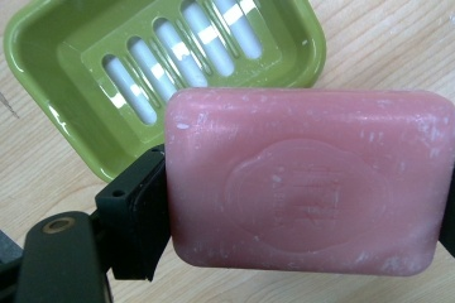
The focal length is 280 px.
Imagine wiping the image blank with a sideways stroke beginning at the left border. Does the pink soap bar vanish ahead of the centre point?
no
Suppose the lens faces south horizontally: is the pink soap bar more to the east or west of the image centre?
west
